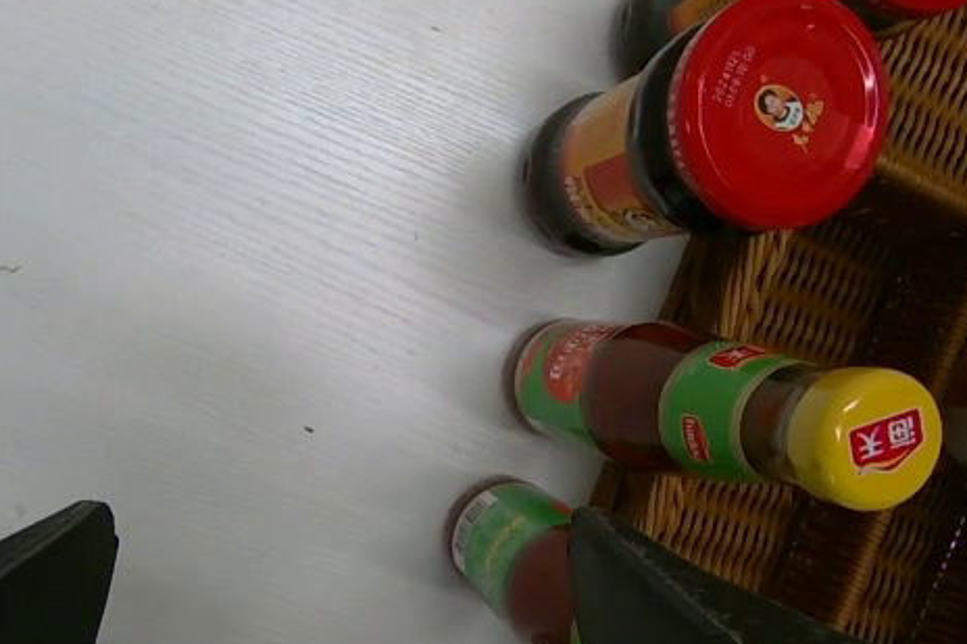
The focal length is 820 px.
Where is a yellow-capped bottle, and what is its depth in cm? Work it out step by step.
Position in the image: (661, 394)
Edges: (709, 478), (736, 343)
Span in pixels = sqrt((736 - 709)**2 + (478 - 343)**2) = 138 px
Actual span ~ 3.9 cm
Distance = focal length * actual span / span in pixels = 820 * 3.9 / 138 = 23.2 cm
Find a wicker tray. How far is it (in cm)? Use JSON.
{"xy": [934, 263], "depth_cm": 35.8}
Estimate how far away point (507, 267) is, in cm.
35.7
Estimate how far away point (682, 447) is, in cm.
23.5
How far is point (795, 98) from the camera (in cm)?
22.7
